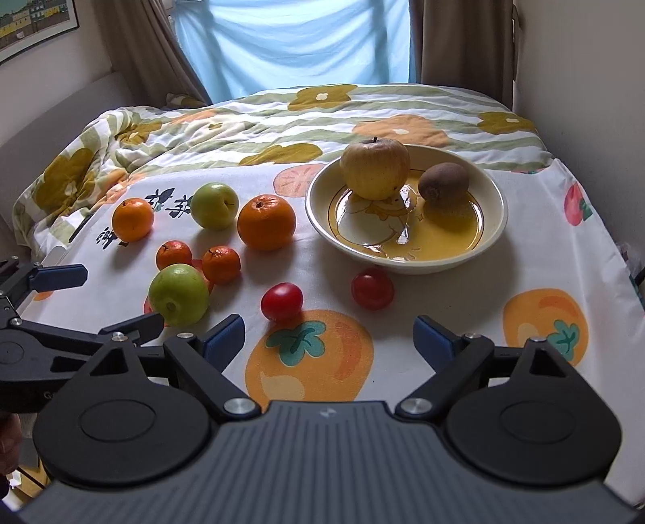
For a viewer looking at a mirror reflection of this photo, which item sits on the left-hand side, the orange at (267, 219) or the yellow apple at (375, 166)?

the yellow apple

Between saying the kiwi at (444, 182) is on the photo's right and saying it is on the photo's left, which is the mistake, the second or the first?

the second

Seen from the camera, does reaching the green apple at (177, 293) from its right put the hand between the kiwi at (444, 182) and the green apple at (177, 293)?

yes

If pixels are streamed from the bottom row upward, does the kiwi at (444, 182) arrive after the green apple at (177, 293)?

yes

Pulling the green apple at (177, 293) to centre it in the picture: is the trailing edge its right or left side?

left

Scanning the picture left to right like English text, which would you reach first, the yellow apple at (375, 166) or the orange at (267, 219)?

the orange

